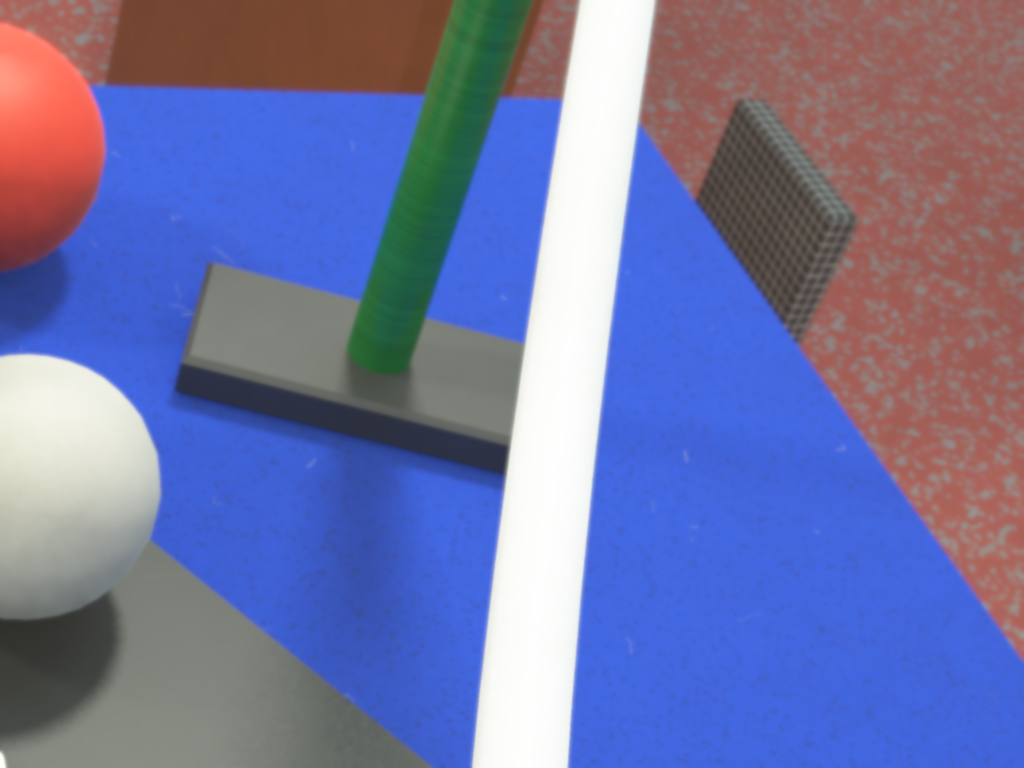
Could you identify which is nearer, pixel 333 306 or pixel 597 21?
pixel 597 21

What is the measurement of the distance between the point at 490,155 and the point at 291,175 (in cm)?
8.5

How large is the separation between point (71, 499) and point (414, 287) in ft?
0.495

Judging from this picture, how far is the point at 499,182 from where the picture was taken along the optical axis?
2.561 ft

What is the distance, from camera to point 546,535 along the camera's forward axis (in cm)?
29.9

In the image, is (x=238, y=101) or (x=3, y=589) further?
(x=238, y=101)

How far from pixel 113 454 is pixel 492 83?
0.496 feet

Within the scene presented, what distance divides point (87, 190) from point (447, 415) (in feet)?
0.414

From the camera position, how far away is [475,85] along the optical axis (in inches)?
23.11

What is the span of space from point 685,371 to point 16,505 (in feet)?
0.919

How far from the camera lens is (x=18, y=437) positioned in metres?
0.511

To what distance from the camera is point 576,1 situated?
2863mm

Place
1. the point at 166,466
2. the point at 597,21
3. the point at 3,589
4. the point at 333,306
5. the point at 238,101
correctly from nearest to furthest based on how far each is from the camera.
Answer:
the point at 597,21, the point at 3,589, the point at 166,466, the point at 333,306, the point at 238,101

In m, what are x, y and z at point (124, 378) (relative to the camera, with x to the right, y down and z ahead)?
(-0.115, -0.002, 0.637)

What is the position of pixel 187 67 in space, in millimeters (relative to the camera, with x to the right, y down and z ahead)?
(-293, -286, 1930)

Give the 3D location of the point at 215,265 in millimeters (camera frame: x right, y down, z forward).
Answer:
(-92, -37, 667)

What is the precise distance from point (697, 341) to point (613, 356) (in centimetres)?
3.7

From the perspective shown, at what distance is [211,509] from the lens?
1.982ft

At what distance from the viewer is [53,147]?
2.025 feet

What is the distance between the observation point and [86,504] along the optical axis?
515 millimetres

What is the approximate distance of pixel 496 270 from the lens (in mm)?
737

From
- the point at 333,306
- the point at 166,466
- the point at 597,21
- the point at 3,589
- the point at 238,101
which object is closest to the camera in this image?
the point at 597,21

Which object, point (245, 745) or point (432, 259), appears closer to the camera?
point (245, 745)
